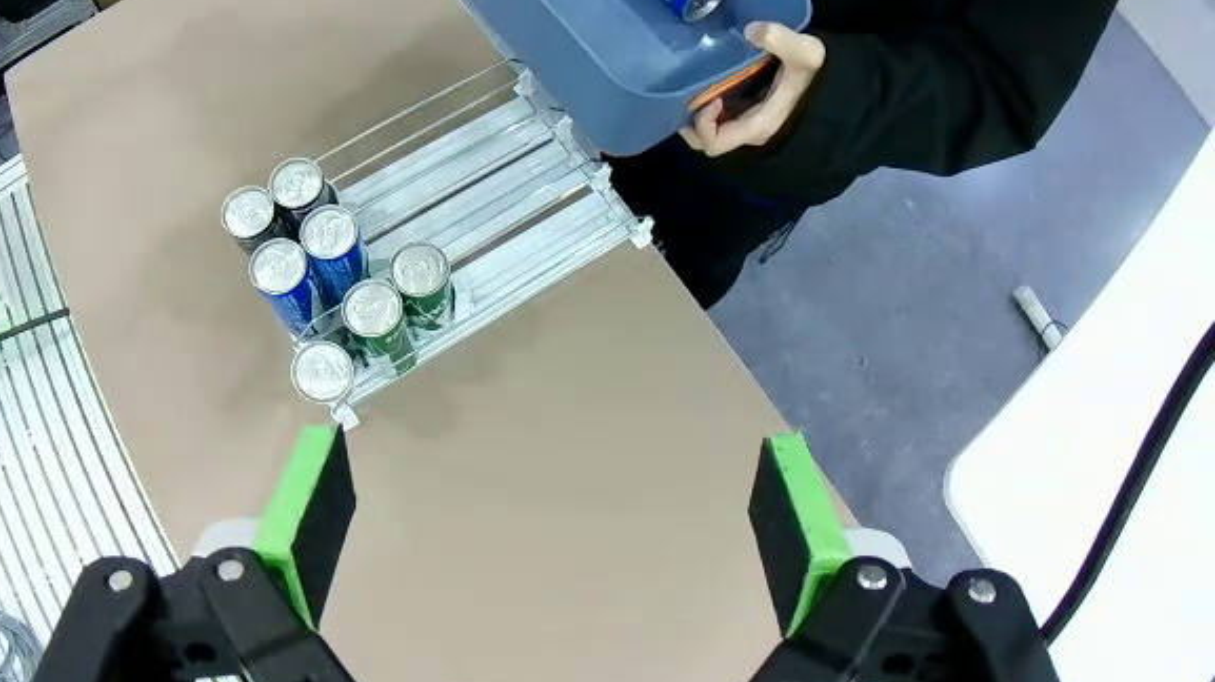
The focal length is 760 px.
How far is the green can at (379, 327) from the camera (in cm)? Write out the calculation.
Real size ≈ 4.4 cm
Opposite edges: (353, 334), (404, 321)
Apparent size = √((404 − 353)² + (334 − 321)²) = 53 px
Depth = focal length × real size / apparent size = 760 × 4.4 / 53 = 63.1 cm
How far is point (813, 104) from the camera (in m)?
0.540
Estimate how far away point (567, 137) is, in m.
0.853
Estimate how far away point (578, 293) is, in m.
0.786
